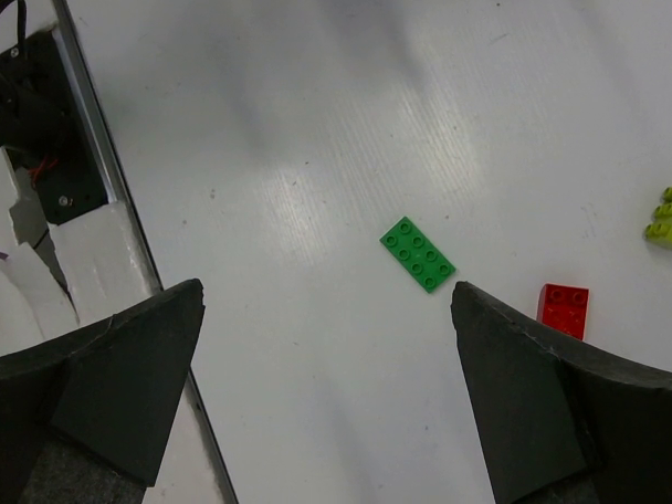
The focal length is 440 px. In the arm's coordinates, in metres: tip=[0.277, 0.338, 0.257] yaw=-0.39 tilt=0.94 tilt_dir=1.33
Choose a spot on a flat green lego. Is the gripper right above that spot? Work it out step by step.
Flat green lego: pixel (417, 253)
Going straight down, the gripper lands at: (392, 270)
Gap right in the image ≈ 0.023 m
Gap up in the image ≈ 0.016 m
Image right, in the arm's axes = (cos(yaw), sin(yaw)) = (cos(-0.39), sin(-0.39)) = (0.925, -0.380)
Image up, in the arm's axes = (-sin(yaw), cos(yaw)) = (0.380, 0.925)
Move = gap right × image right + gap up × image up = 0.023 × (0.925, -0.380) + 0.016 × (0.380, 0.925) = (0.027, 0.006) m
New position = tip + move = (0.277, 0.338) + (0.027, 0.006) = (0.304, 0.344) m
Length of the move = √(0.027² + 0.006²) = 0.028 m
Lined up (within 0.02 m)? 0.028 ≥ 0.02, so no
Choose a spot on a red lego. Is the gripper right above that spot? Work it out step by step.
Red lego: pixel (563, 311)
Going straight down, the gripper lands at: (392, 270)
Gap right in the image ≈ 0.137 m
Gap up in the image ≈ -0.030 m
Image right, in the arm's axes = (cos(yaw), sin(yaw)) = (cos(-0.39), sin(-0.39)) = (0.925, -0.380)
Image up, in the arm's axes = (-sin(yaw), cos(yaw)) = (0.380, 0.925)
Move = gap right × image right + gap up × image up = 0.137 × (0.925, -0.380) + (-0.030) × (0.380, 0.925) = (0.115, -0.080) m
New position = tip + move = (0.277, 0.338) + (0.115, -0.080) = (0.392, 0.258) m
Length of the move = √(0.115² + (-0.080)²) = 0.140 m
Lined up (within 0.02 m)? 0.140 ≥ 0.02, so no
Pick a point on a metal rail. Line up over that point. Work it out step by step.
Metal rail: pixel (95, 138)
Going straight down, the gripper lands at: (392, 270)
Gap right in the image ≈ -0.304 m
Gap up in the image ≈ 0.134 m
Image right, in the arm's axes = (cos(yaw), sin(yaw)) = (cos(-0.39), sin(-0.39)) = (0.925, -0.380)
Image up, in the arm's axes = (-sin(yaw), cos(yaw)) = (0.380, 0.925)
Move = gap right × image right + gap up × image up = -0.304 × (0.925, -0.380) + 0.134 × (0.380, 0.925) = (-0.230, 0.239) m
New position = tip + move = (0.277, 0.338) + (-0.230, 0.239) = (0.047, 0.577) m
Length of the move = √((-0.230)² + 0.239²) = 0.332 m
Lined up to begin with (within 0.02 m)? 0.332 ≥ 0.02, so no
